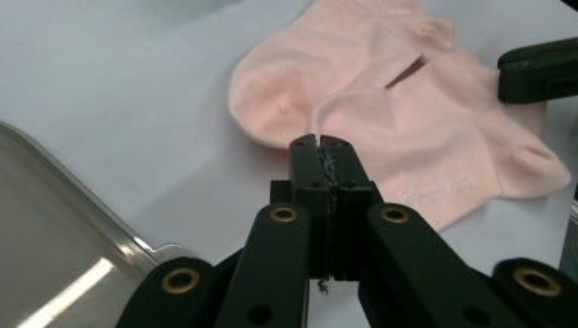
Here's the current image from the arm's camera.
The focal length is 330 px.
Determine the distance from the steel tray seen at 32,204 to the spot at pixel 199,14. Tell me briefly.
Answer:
Approximately 0.127 metres.
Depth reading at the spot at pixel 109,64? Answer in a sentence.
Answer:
The depth is 0.151 metres.
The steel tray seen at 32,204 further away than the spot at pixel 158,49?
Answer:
Nope.
